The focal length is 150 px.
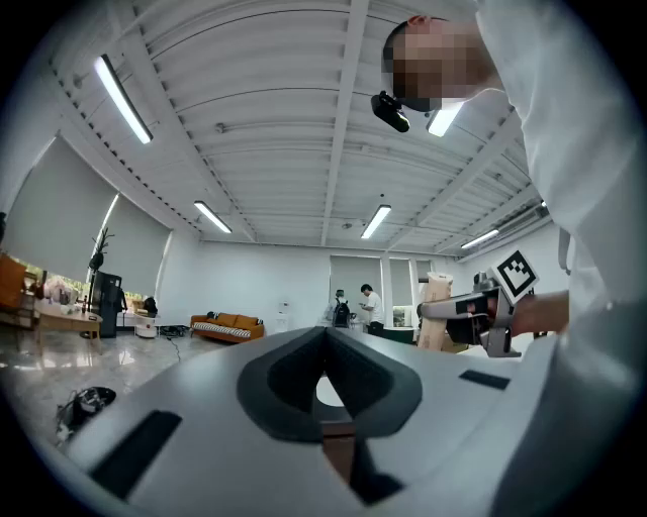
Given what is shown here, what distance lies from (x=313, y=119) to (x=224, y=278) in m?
4.176

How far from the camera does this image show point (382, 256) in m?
4.340

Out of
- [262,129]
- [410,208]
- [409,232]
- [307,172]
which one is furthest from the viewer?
[409,232]

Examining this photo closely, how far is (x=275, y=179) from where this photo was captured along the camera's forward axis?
83.98 inches

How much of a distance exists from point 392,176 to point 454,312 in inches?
91.94

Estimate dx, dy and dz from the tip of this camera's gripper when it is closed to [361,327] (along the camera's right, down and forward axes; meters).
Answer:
(0.816, 1.488, 2.936)

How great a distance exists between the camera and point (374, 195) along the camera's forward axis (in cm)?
242.3

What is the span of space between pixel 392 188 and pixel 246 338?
13.297 feet

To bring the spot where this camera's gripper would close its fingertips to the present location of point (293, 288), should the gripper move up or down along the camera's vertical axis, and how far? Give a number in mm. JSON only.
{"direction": "down", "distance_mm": 778}

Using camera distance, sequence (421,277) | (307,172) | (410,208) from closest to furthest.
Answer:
1. (307,172)
2. (410,208)
3. (421,277)

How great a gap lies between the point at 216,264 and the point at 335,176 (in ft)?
13.231

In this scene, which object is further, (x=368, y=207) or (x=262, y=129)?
(x=368, y=207)

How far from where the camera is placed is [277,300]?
3719mm

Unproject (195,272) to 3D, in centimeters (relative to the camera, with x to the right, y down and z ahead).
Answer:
(-378.7, 47.7, 375.3)

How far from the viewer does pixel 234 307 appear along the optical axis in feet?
11.739

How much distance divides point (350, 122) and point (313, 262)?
3.260m

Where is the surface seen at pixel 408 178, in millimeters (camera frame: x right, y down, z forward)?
(1286, -1172, 1962)

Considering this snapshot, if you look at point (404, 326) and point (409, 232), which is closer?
point (409, 232)

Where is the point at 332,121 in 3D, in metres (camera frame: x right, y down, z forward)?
(0.096, -1.423, 1.297)

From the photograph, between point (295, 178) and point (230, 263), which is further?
point (230, 263)

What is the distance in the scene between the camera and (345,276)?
4.051 m

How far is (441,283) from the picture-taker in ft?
0.756

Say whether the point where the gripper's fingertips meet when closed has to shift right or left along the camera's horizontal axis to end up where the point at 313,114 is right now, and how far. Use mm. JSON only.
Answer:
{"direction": "left", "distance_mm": 101}

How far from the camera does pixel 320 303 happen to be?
3756mm

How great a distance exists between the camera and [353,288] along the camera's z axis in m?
3.963

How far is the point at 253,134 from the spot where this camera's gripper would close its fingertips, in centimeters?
212.9

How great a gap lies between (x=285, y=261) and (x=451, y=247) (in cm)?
531.8
